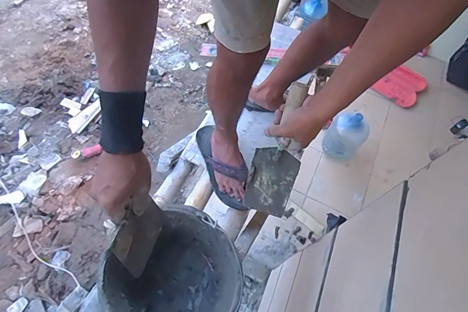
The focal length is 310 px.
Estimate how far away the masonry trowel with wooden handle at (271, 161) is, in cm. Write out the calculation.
Endpoints: (299, 82), (262, 212)
Actual size ≈ 27.2 cm
Size in the image = √((299 − 262)² + (212 − 82)²) = 135 px
Distance = focal length × actual size / size in the image = 310 × 27.2 / 135 = 62.5 cm
